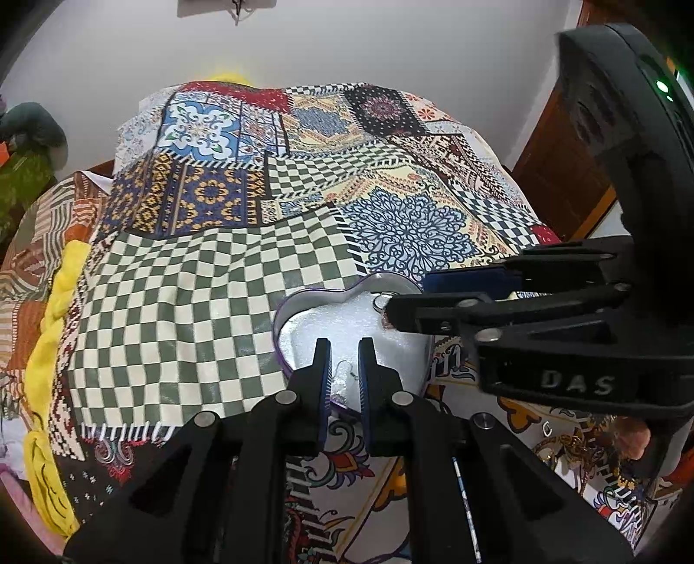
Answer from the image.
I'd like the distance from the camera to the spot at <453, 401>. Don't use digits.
Fourteen centimetres
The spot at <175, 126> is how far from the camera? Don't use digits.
Twenty-seven centimetres
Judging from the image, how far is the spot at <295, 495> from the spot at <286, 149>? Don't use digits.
Forty-three centimetres
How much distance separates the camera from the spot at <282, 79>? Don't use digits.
Ninety-three centimetres
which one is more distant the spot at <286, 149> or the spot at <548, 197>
The spot at <548, 197>
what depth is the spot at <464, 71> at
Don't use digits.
One hundred seven centimetres
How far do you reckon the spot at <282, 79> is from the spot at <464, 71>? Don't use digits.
One hundred two centimetres
